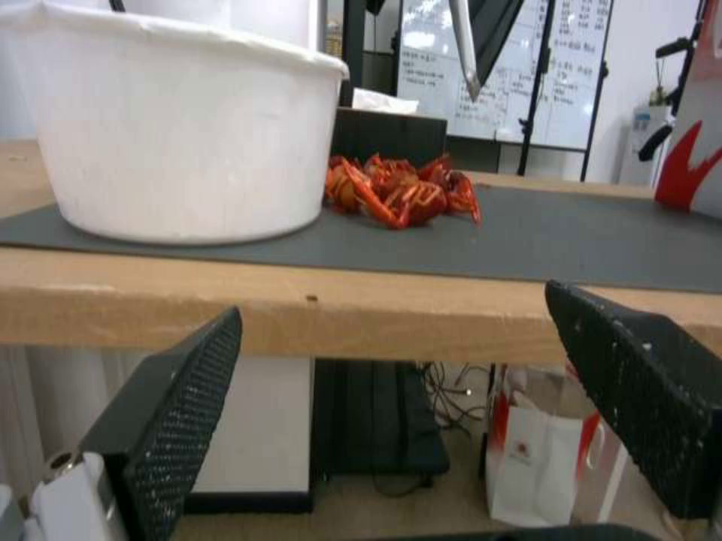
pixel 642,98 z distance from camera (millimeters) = 2669
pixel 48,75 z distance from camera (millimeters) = 173
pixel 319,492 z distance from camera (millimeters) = 1100
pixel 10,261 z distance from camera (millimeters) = 181
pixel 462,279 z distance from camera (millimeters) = 214
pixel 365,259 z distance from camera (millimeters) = 224
